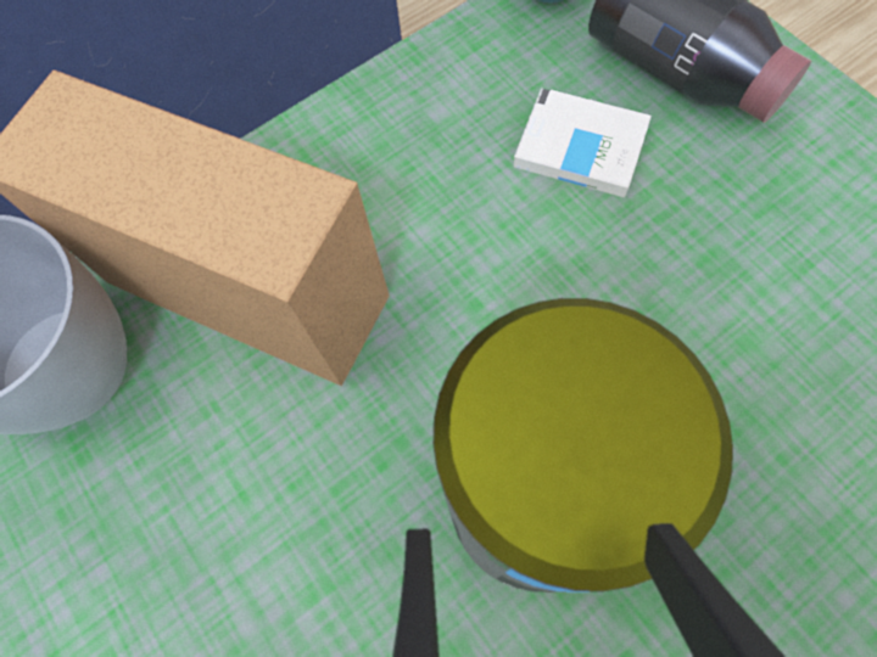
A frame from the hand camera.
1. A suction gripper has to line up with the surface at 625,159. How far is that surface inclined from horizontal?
0°
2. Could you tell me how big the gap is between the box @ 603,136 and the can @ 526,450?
0.11 metres
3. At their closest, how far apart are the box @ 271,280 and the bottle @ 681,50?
0.16 metres
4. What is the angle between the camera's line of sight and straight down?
22°
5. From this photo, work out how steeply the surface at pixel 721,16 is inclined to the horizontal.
13°
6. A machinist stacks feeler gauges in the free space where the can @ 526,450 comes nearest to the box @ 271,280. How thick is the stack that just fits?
0.06 metres
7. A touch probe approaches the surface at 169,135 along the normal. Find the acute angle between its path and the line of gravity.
0°
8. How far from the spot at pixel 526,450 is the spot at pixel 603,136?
0.21 metres
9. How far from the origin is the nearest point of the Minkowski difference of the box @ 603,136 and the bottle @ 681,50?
0.02 metres
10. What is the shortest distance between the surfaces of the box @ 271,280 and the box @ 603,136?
0.09 metres
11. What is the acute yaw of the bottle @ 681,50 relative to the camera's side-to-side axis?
43°
